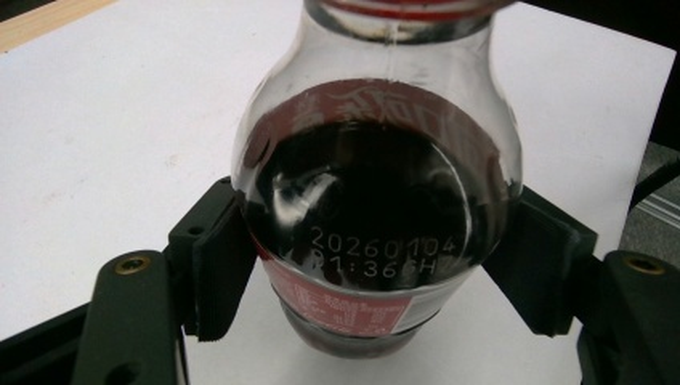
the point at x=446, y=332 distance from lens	191 millimeters
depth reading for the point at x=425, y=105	64 millimeters
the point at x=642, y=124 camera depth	288 millimeters
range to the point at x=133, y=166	246 millimeters
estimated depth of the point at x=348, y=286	71 millimeters
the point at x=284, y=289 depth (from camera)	86 millimeters
